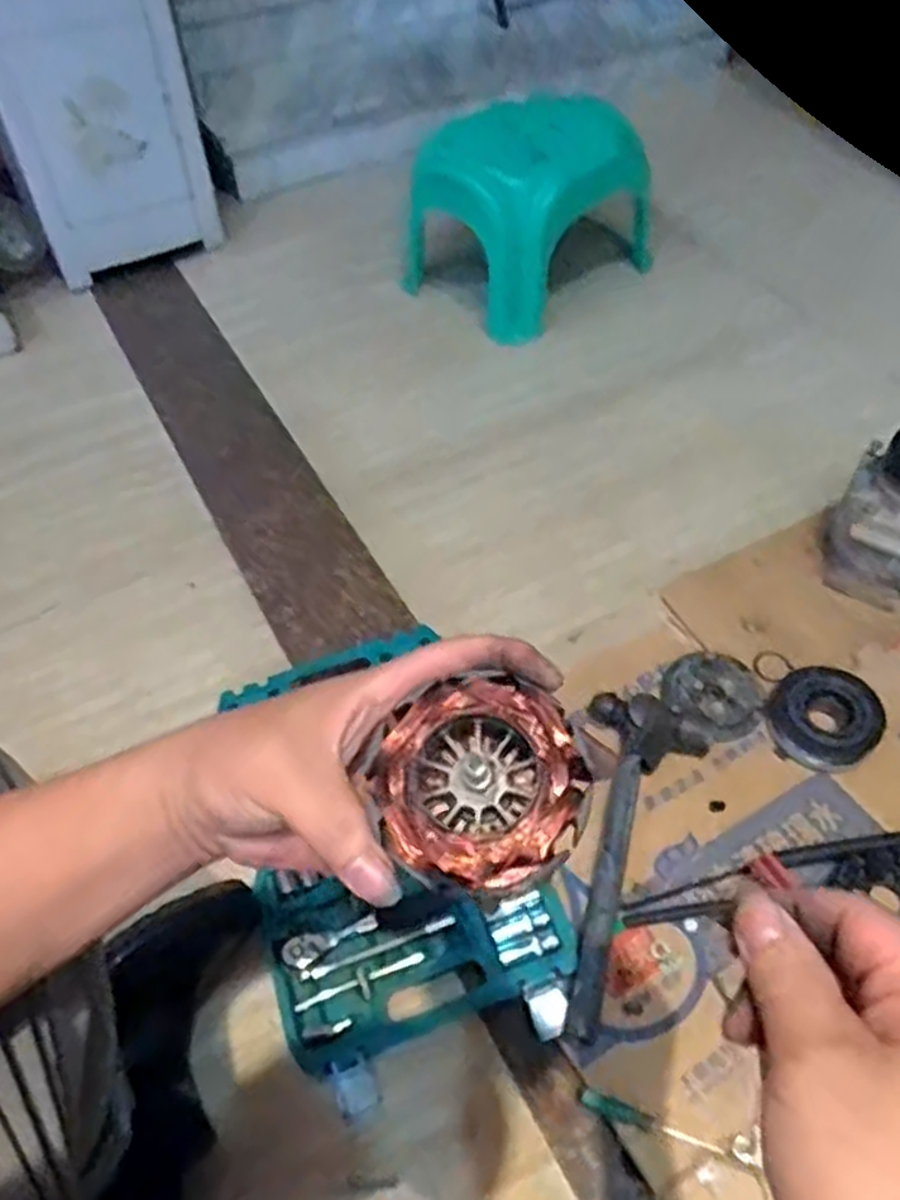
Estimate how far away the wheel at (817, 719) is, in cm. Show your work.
Edge pixels: (764, 717), (886, 717)
Real size parallel to the image plane ≈ 12.2 cm
Size in pixels = 886 − 764 = 122 px
Focal length ≈ 890 px
Depth = focal length × real size ÷ size in pixels = 890 × 12.2 ÷ 122 = 89.0 cm
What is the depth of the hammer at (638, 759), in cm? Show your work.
Edge pixels: (614, 694), (590, 1043)
Real size parallel to the image plane ≈ 31.4 cm
Size in pixels = √((614 − 590)² + (1043 − 694)²) = 350 px
Depth = focal length × real size ÷ size in pixels = 890 × 31.4 ÷ 350 = 79.8 cm
